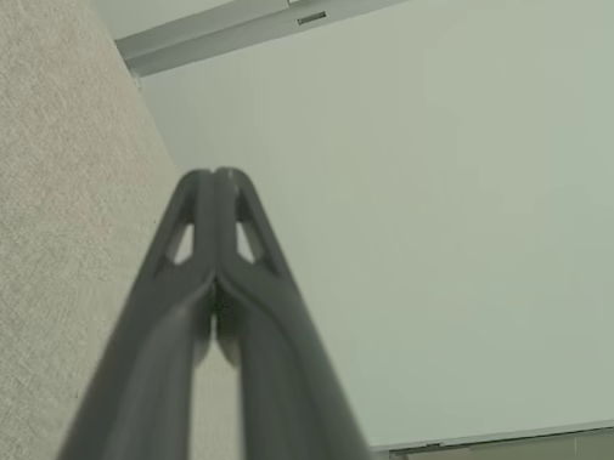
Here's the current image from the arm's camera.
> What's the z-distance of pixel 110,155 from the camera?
Maybe 34.7 cm.
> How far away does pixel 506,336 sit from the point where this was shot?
That's 114.3 cm.
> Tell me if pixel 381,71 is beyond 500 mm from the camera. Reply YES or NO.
YES.
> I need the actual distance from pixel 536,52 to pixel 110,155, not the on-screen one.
About 61.6 cm, straight-line.
